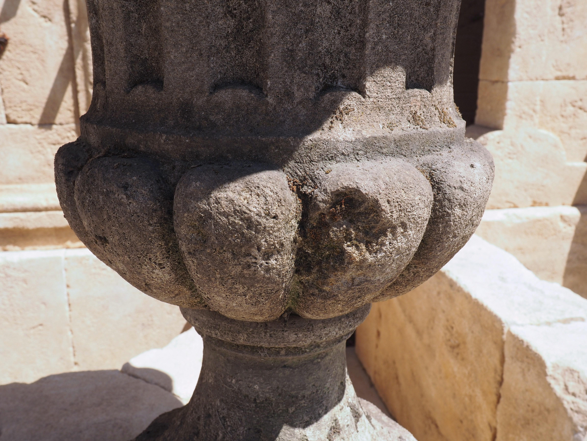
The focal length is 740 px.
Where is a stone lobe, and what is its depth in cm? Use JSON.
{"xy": [238, 237], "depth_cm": 68.3}
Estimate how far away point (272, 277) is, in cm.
71.4
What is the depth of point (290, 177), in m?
0.709
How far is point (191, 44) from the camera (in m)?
0.720
